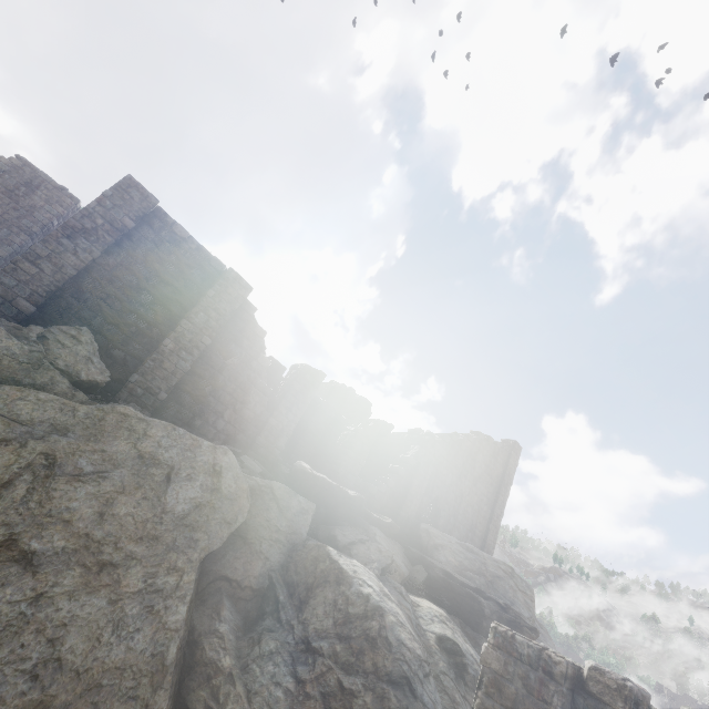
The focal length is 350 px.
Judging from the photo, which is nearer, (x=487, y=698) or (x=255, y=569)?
(x=487, y=698)

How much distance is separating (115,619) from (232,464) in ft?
13.1

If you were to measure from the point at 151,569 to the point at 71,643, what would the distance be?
1.54m

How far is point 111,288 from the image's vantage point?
1264cm

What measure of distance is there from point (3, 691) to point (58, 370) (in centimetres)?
677

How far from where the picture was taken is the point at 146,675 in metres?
6.58

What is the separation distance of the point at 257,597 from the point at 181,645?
2234 millimetres

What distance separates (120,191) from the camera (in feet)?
42.3

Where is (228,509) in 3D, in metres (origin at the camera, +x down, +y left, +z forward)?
(4.07, 3.31, 9.33)

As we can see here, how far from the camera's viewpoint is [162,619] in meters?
7.14

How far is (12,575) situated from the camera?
6.32 m

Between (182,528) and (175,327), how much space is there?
314 inches

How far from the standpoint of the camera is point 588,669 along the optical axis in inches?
211

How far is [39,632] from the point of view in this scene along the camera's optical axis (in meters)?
6.10

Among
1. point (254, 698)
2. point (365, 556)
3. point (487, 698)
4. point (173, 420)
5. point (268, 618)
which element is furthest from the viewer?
point (173, 420)

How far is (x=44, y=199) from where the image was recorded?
24.1m

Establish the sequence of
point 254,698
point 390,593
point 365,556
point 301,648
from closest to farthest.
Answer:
1. point 254,698
2. point 301,648
3. point 390,593
4. point 365,556

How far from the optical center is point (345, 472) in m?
18.0

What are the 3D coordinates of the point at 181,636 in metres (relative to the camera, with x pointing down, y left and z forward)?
(5.73, 3.52, 7.20)

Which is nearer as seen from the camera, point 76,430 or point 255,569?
point 76,430

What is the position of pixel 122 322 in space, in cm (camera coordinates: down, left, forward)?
(-114, 835, 1275)

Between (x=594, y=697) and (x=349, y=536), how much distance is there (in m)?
8.46

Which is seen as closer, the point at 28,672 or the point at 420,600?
the point at 28,672
